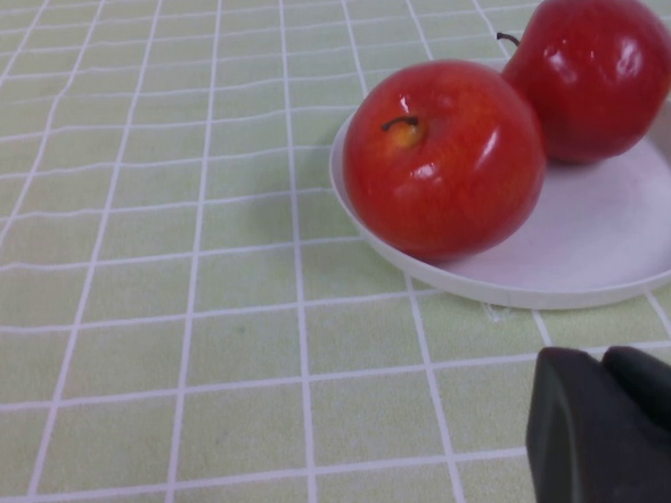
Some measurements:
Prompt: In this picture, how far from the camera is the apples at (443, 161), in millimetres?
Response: 264mm

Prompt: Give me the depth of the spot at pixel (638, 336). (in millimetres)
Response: 275mm

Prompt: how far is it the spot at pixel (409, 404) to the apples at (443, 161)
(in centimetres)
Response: 9.3cm

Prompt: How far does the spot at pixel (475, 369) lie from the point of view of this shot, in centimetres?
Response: 26.9cm

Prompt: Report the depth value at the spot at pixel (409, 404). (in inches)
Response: 10.2in

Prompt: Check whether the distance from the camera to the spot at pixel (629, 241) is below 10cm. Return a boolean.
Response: False

